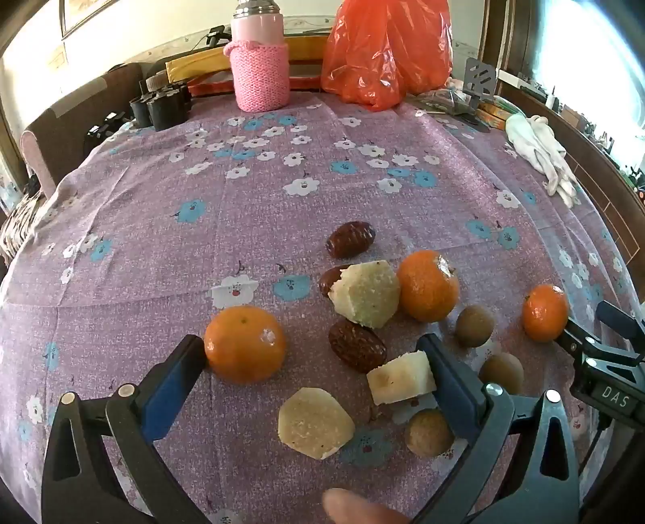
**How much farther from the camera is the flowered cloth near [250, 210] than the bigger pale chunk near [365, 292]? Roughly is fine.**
about 69 mm

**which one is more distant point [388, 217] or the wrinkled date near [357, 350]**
point [388, 217]

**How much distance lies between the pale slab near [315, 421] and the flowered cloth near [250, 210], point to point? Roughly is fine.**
about 138 mm

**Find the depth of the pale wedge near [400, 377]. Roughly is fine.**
about 81 mm

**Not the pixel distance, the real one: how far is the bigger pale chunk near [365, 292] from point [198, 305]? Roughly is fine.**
about 87 mm

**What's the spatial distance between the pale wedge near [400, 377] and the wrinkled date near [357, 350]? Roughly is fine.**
about 24 mm

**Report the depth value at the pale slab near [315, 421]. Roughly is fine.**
about 79 mm

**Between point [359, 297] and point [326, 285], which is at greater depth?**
point [326, 285]

